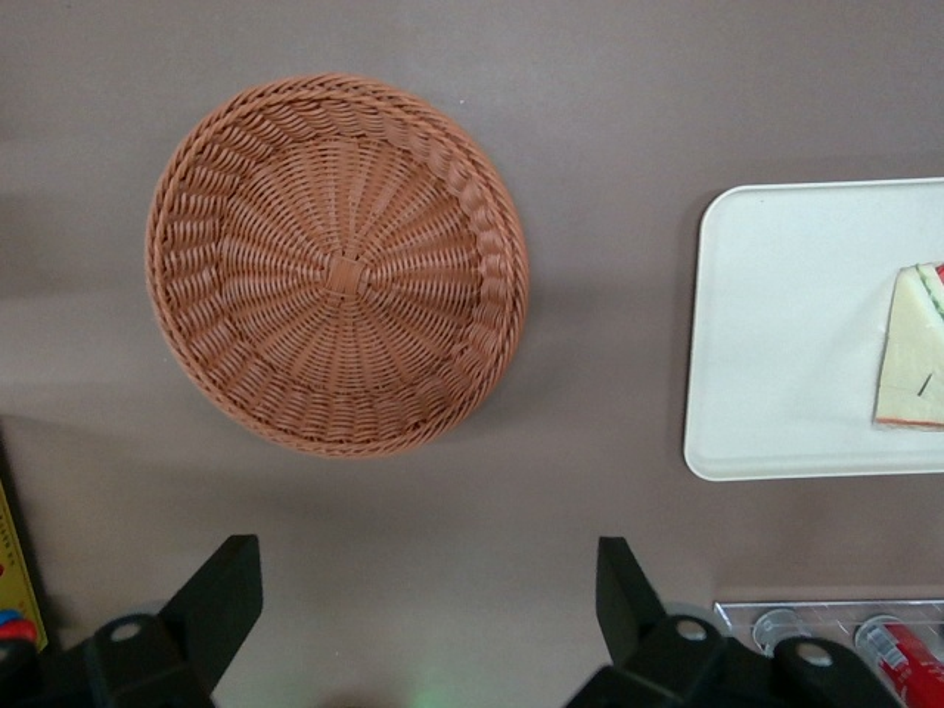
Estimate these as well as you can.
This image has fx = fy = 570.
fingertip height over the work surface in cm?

34.7 centimetres.

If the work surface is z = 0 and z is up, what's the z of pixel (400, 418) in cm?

3.6 centimetres.

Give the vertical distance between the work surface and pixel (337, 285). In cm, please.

1.6 centimetres.

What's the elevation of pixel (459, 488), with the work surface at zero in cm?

0.0 centimetres.

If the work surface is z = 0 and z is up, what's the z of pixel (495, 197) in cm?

5.7 centimetres.

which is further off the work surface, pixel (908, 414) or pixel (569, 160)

Pixel (908, 414).

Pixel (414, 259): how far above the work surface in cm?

1.5 centimetres.

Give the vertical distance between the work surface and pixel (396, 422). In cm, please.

3.8 centimetres.

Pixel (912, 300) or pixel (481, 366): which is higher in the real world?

Pixel (481, 366).

